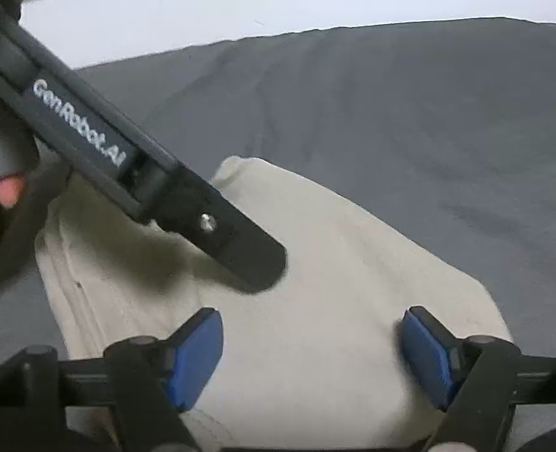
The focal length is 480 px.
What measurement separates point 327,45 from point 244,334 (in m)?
0.46

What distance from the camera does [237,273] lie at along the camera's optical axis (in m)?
0.15

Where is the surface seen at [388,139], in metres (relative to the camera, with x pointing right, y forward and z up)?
(0.079, 0.335, 0.062)

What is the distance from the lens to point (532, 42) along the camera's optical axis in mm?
554

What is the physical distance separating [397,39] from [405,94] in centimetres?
19.9

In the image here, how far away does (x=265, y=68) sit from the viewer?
48.0cm

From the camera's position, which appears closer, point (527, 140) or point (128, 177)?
point (128, 177)

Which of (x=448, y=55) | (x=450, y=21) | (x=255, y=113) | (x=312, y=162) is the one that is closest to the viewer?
(x=312, y=162)

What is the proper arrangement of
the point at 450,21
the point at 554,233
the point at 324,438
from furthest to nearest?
the point at 450,21 → the point at 554,233 → the point at 324,438

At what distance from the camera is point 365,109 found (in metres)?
0.38

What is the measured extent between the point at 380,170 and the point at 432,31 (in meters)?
0.41

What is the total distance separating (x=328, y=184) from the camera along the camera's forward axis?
0.29 m

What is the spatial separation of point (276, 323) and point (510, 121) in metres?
0.30

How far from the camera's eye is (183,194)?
0.478ft

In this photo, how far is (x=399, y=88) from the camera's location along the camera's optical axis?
41.8cm

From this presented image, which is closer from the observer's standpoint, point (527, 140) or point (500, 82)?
point (527, 140)

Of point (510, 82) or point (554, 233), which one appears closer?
point (554, 233)

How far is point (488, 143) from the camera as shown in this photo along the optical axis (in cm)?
32.1

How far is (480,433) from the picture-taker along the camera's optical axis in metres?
0.06

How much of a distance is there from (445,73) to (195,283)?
38.3cm

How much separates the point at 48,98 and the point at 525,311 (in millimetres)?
201

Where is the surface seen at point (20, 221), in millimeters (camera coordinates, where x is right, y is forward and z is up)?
(-166, 278, 2)

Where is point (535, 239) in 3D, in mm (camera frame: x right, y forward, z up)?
(135, 228, -8)
